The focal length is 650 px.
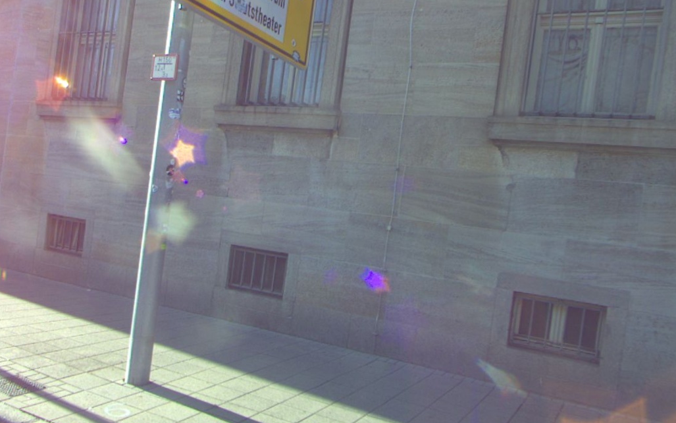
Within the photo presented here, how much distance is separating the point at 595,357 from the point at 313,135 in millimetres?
3656

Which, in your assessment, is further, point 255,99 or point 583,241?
point 255,99

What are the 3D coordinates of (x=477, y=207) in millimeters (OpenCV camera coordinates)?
(1385, -38, 6866)

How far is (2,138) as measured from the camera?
32.5 ft

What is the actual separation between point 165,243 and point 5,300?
3619mm

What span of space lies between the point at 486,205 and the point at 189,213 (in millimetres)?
3694

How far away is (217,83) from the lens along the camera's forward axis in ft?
27.1

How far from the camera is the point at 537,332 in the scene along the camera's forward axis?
6749 millimetres

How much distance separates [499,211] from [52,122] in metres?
6.58

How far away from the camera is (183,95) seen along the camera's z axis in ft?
16.6

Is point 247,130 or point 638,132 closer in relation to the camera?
point 638,132

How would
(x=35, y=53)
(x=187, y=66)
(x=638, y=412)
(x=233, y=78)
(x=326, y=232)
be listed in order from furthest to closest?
(x=35, y=53), (x=233, y=78), (x=326, y=232), (x=638, y=412), (x=187, y=66)

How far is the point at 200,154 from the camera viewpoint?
8291 mm

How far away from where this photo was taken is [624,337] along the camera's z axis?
20.6ft

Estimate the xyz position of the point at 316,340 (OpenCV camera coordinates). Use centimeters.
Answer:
(-26, 141, 742)

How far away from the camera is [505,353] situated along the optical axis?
665 centimetres

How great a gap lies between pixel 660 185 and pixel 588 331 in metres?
1.45

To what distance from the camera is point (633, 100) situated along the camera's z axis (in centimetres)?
669

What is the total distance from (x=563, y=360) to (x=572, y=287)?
2.19 feet

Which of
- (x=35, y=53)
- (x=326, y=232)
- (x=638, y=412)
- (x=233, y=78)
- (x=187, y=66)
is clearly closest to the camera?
(x=187, y=66)

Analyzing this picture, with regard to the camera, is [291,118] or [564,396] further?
[291,118]

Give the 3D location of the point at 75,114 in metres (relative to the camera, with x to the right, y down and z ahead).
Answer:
(-3.84, -1.37, 9.11)

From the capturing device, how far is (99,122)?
352 inches
